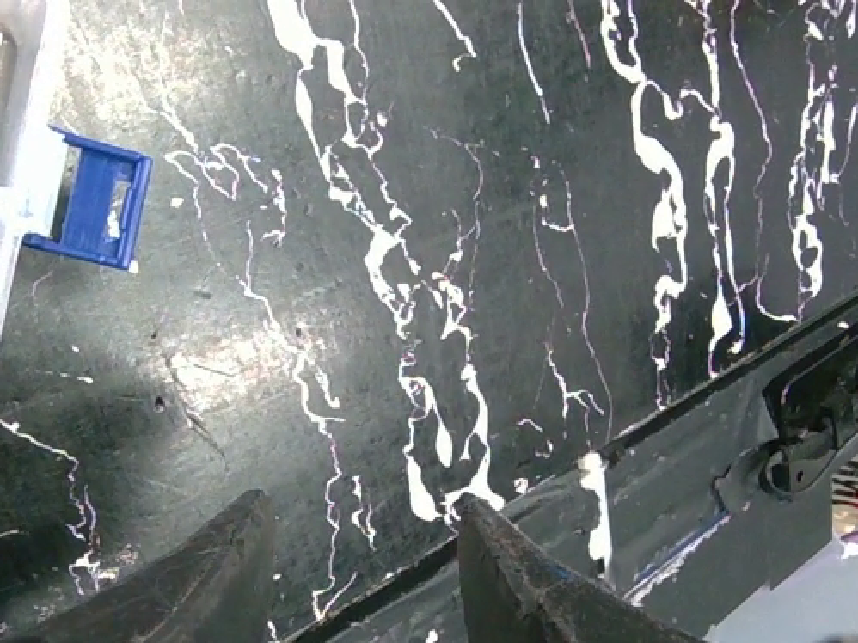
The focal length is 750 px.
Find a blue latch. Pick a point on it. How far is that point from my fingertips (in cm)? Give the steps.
Where the fingertips would meet: at (363, 508), depth ~ 14.9 cm
Blue latch: at (97, 239), depth ~ 16.5 cm
Forward = object depth - fingertip depth = 16.5 - 14.9 = 1.6 cm
Right of the fingertips ~ -6.0 cm
Down from the fingertips ~ -5.8 cm
Distance = sqrt(forward**2 + right**2 + down**2) = sqrt(1.6**2 + (-6.0)**2 + (-5.8)**2) = 8.5 cm
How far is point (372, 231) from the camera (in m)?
0.234
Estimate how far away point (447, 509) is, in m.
0.270
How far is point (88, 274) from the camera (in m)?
0.191
